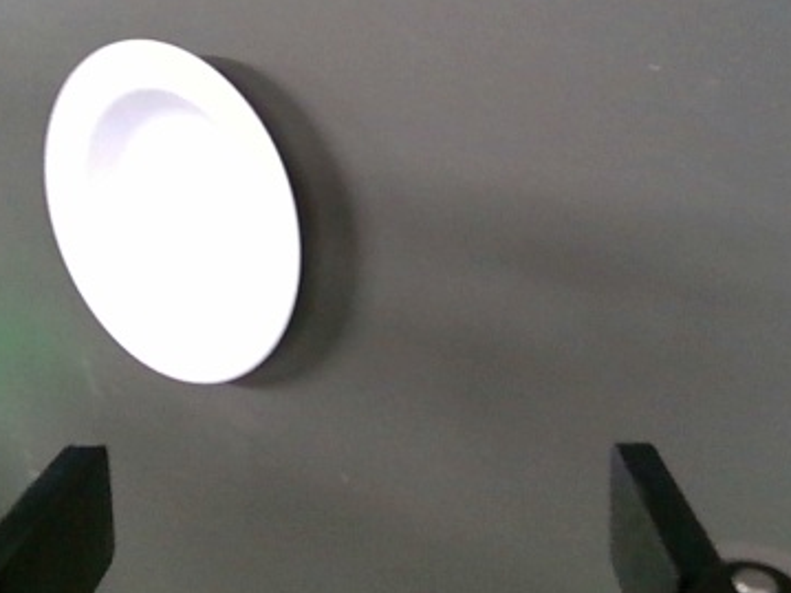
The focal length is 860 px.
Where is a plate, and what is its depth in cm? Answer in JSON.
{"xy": [170, 203], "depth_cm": 56.2}
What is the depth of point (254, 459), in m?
0.584
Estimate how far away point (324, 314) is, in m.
0.522
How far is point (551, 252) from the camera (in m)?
0.432
